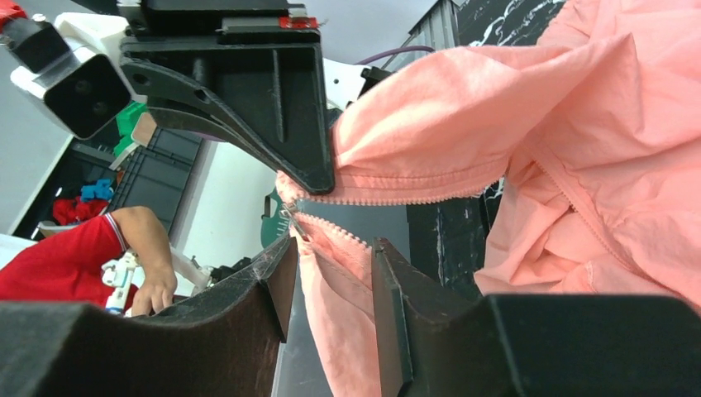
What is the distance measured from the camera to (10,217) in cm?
211.4

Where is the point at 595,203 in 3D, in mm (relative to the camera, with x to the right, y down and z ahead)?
(204, 1, 296)

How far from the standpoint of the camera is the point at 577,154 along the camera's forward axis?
0.296 metres

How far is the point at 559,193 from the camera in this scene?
12.65 inches

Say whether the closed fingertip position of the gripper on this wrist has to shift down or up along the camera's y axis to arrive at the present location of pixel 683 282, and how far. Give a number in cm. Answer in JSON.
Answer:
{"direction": "down", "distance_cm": 3.2}

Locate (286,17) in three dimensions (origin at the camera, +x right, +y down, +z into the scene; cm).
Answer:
(-3.4, -9.7, 18.7)

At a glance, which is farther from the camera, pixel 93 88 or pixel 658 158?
pixel 658 158

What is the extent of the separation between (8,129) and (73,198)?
68.2cm

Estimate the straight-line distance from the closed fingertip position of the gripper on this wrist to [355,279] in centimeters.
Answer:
2.4

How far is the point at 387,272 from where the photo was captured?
0.103 metres

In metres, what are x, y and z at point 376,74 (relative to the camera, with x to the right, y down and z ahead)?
(0.031, -0.157, 0.442)

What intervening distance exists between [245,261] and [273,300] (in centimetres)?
100.4

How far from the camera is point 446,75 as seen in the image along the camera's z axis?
17.0 cm

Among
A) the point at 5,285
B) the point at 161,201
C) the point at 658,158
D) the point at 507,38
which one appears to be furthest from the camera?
the point at 161,201

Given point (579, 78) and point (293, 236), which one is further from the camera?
point (579, 78)

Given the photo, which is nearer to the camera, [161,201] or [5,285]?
[5,285]

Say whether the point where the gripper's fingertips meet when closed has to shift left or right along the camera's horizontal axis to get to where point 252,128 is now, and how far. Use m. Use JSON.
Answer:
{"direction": "left", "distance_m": 0.042}

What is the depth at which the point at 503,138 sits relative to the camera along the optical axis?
0.670 feet

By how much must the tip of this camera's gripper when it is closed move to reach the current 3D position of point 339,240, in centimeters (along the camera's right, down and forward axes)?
(0.2, 0.0, 1.4)

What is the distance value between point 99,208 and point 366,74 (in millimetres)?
2194

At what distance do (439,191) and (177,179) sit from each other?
2395 millimetres

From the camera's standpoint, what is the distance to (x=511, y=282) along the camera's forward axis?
312mm

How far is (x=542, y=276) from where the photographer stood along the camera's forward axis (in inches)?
11.99

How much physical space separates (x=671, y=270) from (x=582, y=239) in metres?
0.074

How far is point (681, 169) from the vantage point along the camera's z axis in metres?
0.250

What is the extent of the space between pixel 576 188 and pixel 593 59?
0.465 feet

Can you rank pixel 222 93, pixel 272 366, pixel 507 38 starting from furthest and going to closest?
pixel 507 38 → pixel 222 93 → pixel 272 366
